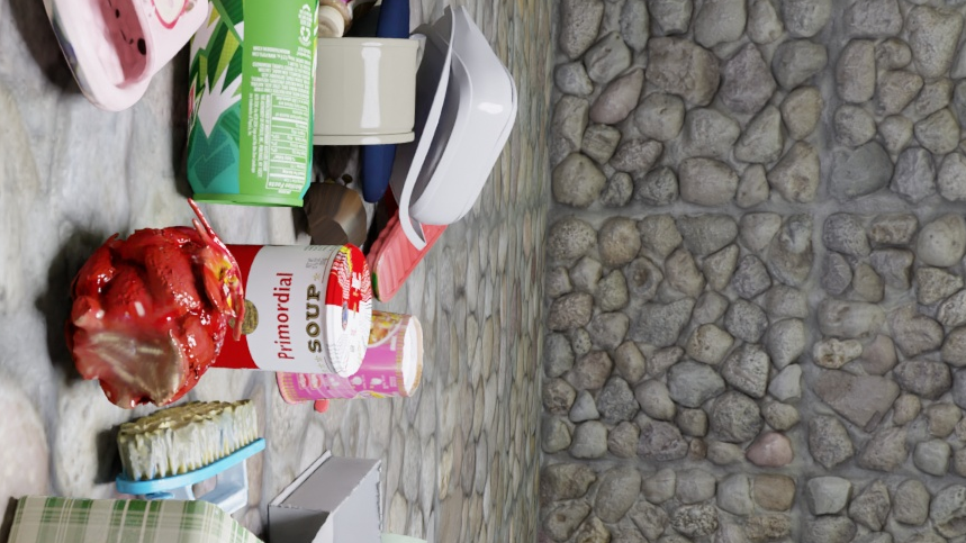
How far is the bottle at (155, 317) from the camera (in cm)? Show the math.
Edge pixels: (75, 367), (231, 252)
Physical span across the view ≈ 10.7 cm
Apparent span = √((231 - 75)² + (367 - 252)²) = 194 px
Focal length ≈ 1030 px
Depth = focal length · physical span / apparent span = 1030 · 10.7 / 194 = 56.8 cm
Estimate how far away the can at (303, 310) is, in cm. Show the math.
Edge pixels: (226, 328), (370, 328)
Physical span across the view ≈ 9.7 cm
Apparent span = 370 - 226 = 144 px
Depth = focal length · physical span / apparent span = 1030 · 9.7 / 144 = 69.4 cm
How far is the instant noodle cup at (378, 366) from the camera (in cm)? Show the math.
Edge pixels: (275, 374), (424, 350)
Physical span across the view ≈ 13.1 cm
Apparent span = √((424 - 275)² + (374 - 350)²) = 151 px
Depth = focal length · physical span / apparent span = 1030 · 13.1 / 151 = 89.4 cm
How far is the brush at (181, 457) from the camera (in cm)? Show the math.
Edge pixels: (117, 445), (265, 445)
Physical span across the view ≈ 9.3 cm
Apparent span = 265 - 117 = 148 px
Depth = focal length · physical span / apparent span = 1030 · 9.3 / 148 = 64.7 cm
